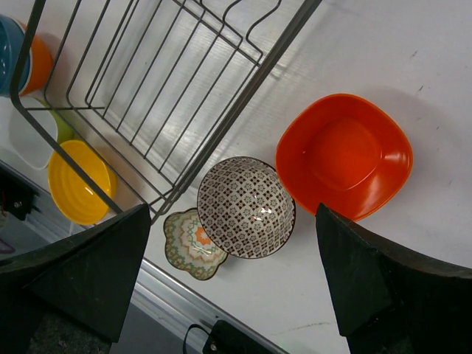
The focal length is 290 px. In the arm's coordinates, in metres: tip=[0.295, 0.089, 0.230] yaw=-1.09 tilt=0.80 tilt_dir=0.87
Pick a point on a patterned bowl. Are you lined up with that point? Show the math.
Patterned bowl: at (246, 208)
Spot straight below the gripper: (298, 168)
Offset right in the image ~ -0.063 m
Offset up in the image ~ -0.051 m
Image right, in the arm's axes = (cos(yaw), sin(yaw)) = (cos(-1.09), sin(-1.09)) = (0.462, -0.887)
Image up, in the arm's axes = (-sin(yaw), cos(yaw)) = (0.887, 0.462)
Move = offset right * image right + offset up * image up = -0.063 * (0.462, -0.887) + (-0.051) * (0.887, 0.462) = (-0.074, 0.032) m
Target = tip + move = (0.295, 0.089) + (-0.074, 0.032) = (0.221, 0.121) m
Distance to move = sqrt((-0.074)**2 + 0.032**2) = 0.081 m
Lined up (within 0.02 m)? 0.081 >= 0.02, so no
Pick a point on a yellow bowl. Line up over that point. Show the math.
Yellow bowl: at (76, 199)
Spot straight below the gripper: (298, 168)
Offset right in the image ~ -0.351 m
Offset up in the image ~ -0.065 m
Image right, in the arm's axes = (cos(yaw), sin(yaw)) = (cos(-1.09), sin(-1.09)) = (0.462, -0.887)
Image up, in the arm's axes = (-sin(yaw), cos(yaw)) = (0.887, 0.462)
Move = offset right * image right + offset up * image up = -0.351 * (0.462, -0.887) + (-0.065) * (0.887, 0.462) = (-0.220, 0.281) m
Target = tip + move = (0.295, 0.089) + (-0.220, 0.281) = (0.075, 0.370) m
Distance to move = sqrt((-0.220)**2 + 0.281**2) = 0.357 m
Lined up already (within 0.02 m)? 0.357 >= 0.02, so no
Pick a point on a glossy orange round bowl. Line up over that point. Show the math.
Glossy orange round bowl: at (344, 156)
Spot straight below the gripper: (298, 168)
Offset right in the image ~ 0.046 m
Offset up in the image ~ 0.012 m
Image right, in the arm's axes = (cos(yaw), sin(yaw)) = (cos(-1.09), sin(-1.09)) = (0.462, -0.887)
Image up, in the arm's axes = (-sin(yaw), cos(yaw)) = (0.887, 0.462)
Move = offset right * image right + offset up * image up = 0.046 * (0.462, -0.887) + 0.012 * (0.887, 0.462) = (0.032, -0.035) m
Target = tip + move = (0.295, 0.089) + (0.032, -0.035) = (0.327, 0.054) m
Distance to move = sqrt(0.032**2 + (-0.035)**2) = 0.047 m
Lined up already (within 0.02 m)? 0.047 >= 0.02, so no
